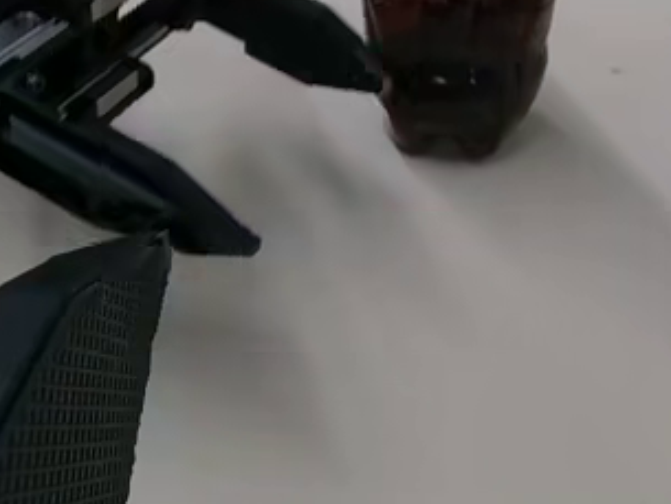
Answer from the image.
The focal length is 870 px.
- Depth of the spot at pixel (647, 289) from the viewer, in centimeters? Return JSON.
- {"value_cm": 27.8}
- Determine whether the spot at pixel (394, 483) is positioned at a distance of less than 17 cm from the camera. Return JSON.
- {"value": false}
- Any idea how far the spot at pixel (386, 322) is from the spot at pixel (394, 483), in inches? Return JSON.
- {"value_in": 2.2}
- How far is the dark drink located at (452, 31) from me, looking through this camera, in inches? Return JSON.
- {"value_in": 11.5}
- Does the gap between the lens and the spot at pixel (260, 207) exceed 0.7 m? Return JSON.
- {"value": false}
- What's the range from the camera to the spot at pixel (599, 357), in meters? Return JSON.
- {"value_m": 0.259}
